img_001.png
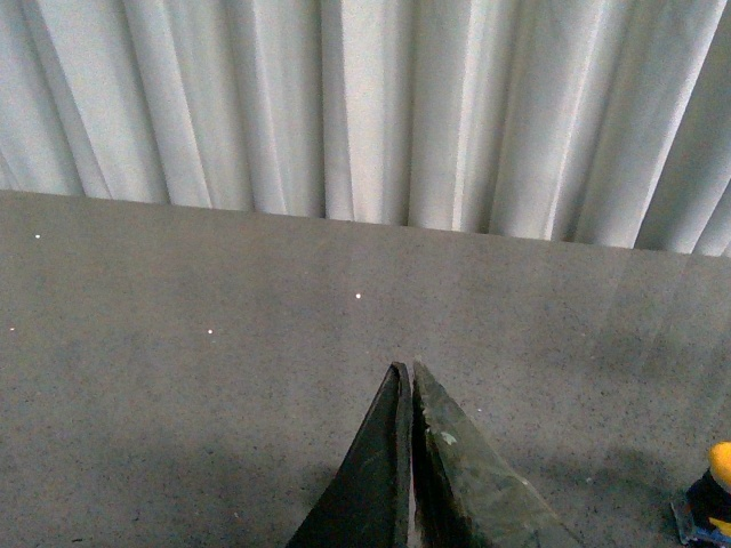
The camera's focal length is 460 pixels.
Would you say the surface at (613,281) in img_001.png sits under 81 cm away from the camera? yes
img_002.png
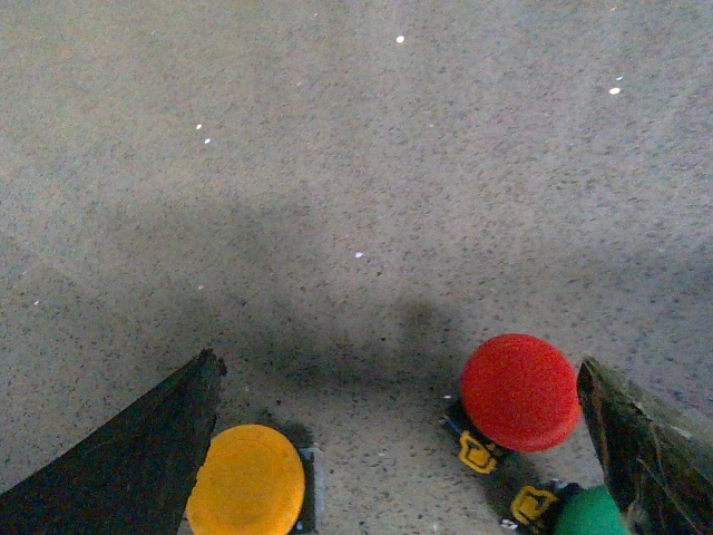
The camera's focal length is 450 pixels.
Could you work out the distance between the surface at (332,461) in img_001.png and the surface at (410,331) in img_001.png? 18.2 cm
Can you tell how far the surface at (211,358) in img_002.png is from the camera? 9.6 cm
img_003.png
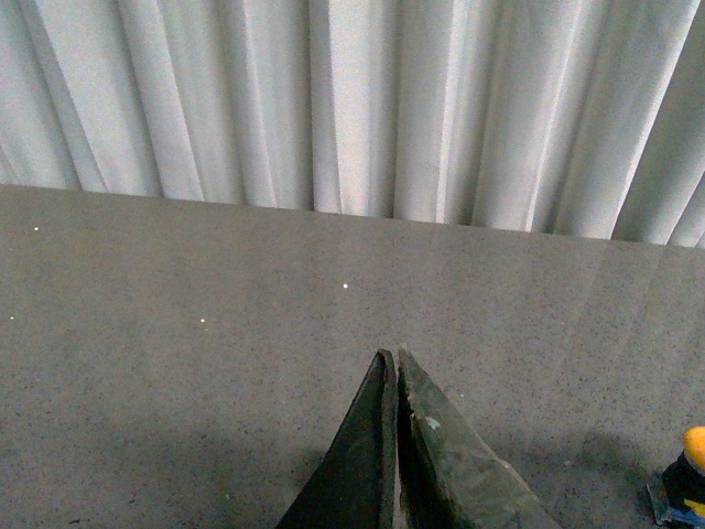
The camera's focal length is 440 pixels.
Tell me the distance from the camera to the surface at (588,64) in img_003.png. 55.8 cm
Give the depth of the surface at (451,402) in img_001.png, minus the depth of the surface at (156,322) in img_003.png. -41.1 cm
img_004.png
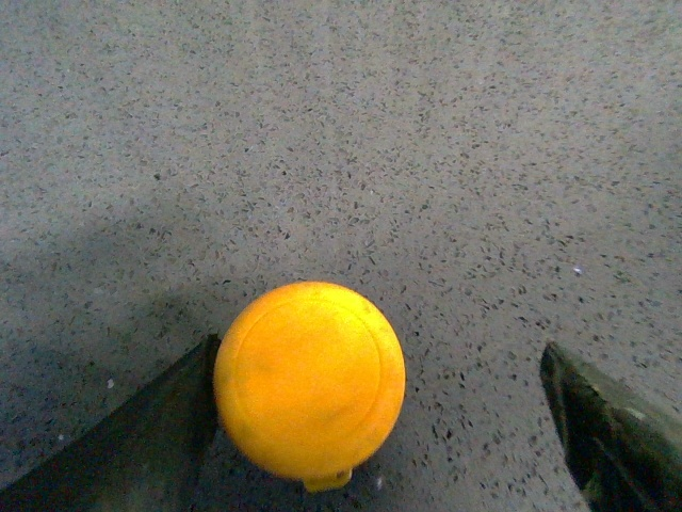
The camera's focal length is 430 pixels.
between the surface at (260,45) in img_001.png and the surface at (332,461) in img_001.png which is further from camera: the surface at (260,45) in img_001.png
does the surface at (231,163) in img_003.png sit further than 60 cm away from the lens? yes
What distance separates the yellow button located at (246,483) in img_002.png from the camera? 13.6 cm
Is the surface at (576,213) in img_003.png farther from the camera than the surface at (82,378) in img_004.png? yes
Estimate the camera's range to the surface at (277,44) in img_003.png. 60.8 cm
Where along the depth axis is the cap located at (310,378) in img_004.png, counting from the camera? 8.2 cm
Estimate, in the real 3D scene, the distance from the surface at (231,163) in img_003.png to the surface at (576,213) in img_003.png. 55.1 cm
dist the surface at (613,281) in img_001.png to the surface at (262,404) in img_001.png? 47.4 cm
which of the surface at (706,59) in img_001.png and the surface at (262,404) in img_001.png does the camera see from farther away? the surface at (706,59) in img_001.png
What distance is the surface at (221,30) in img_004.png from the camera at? 24.4 cm
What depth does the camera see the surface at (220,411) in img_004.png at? 8.3 cm
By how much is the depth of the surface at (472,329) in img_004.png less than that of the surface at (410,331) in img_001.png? 34.6 cm
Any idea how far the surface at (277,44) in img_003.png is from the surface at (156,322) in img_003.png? 40.6 cm
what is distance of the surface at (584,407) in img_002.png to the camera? 9.8 cm
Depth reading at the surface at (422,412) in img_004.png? 14.1 cm
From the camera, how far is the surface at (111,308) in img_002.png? 26.3 cm
